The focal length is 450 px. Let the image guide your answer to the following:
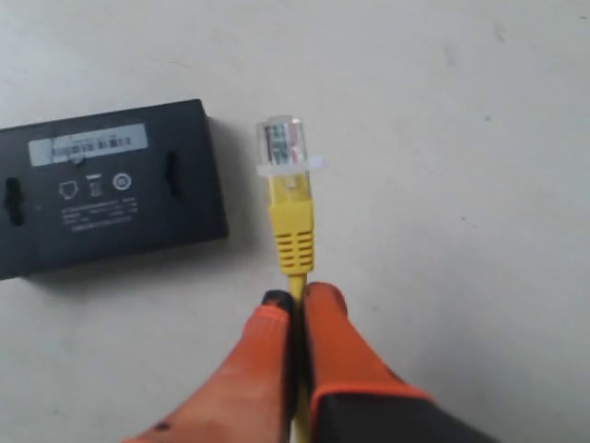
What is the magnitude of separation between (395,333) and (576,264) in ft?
0.285

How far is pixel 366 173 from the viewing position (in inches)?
7.67

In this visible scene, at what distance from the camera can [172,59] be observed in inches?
7.53

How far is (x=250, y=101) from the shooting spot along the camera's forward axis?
19.3 cm

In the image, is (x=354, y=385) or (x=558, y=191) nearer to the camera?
(x=354, y=385)

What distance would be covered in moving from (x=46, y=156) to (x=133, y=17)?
7.3 centimetres

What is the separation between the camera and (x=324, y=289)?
0.117m

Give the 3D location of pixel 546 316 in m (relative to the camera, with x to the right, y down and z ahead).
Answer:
(0.108, 0.049, 0.197)

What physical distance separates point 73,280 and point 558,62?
9.00 inches

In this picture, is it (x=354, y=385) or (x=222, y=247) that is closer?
(x=354, y=385)

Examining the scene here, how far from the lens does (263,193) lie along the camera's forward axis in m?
0.189

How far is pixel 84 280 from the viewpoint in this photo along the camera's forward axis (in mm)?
177

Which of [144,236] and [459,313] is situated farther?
[459,313]

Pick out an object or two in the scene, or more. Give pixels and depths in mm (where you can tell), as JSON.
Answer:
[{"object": "label strip", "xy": [88, 144], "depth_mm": 159}, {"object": "clear plug", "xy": [282, 142]}]

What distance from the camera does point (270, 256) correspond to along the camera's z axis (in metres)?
0.186

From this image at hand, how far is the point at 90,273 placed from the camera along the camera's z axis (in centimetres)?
17.8

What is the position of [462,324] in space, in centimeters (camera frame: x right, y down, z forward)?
(7.1, 5.1, 19.2)

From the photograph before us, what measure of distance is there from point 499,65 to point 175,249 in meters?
0.163
